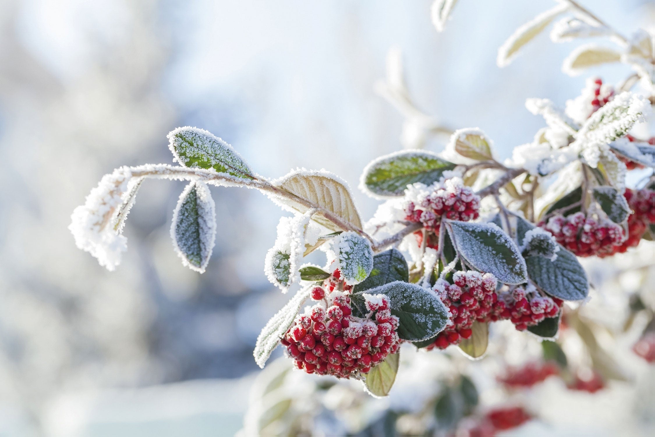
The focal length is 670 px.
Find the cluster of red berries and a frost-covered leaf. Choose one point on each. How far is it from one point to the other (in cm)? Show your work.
Cluster of red berries: pixel (487, 306), depth ≈ 27.7 cm
Frost-covered leaf: pixel (402, 172), depth ≈ 32.3 cm
Gap in the image plane ≈ 6.6 cm
Depth gap = 32.3 − 27.7 = 4.6 cm
Distance = √(gap in the image plane² + depth gap²) = √(6.6² + 4.6²) = 8.0 cm
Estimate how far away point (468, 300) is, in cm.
26.5
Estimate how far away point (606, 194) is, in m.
0.320
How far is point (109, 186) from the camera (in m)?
0.234
